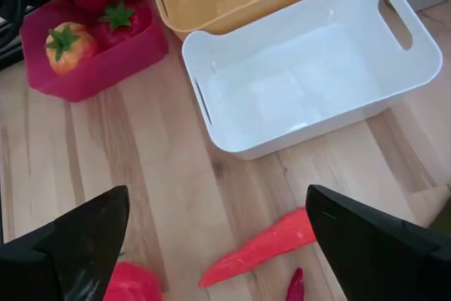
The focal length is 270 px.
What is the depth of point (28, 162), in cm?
40.7
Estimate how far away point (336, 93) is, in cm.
30.6
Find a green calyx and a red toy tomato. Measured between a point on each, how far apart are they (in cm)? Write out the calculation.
Green calyx: at (64, 38), depth ≈ 35.3 cm
Red toy tomato: at (125, 20), depth ≈ 33.3 cm
Difference across the image ≈ 8.6 cm
Depth difference = 35.3 - 33.3 = 2.0 cm
Straight-line distance = √(difference across the image² + depth difference²) = √(8.6² + 2.0²) = 8.8 cm
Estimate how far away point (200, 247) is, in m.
0.309
